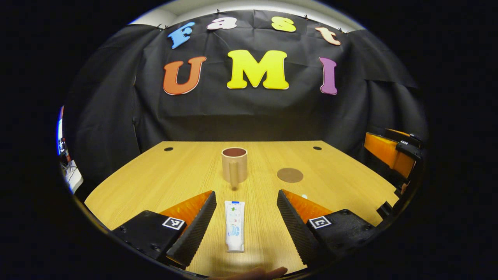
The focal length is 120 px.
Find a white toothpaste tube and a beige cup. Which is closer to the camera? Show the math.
White toothpaste tube: pixel (234, 206), depth ≈ 24.4 cm
Beige cup: pixel (234, 171), depth ≈ 29.5 cm
Comparison: 24.4 < 29.5
Answer: white toothpaste tube
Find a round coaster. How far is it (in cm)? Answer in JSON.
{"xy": [289, 175], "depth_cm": 37.1}
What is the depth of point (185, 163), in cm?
43.0
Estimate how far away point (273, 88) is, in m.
0.60
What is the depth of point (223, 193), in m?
0.29
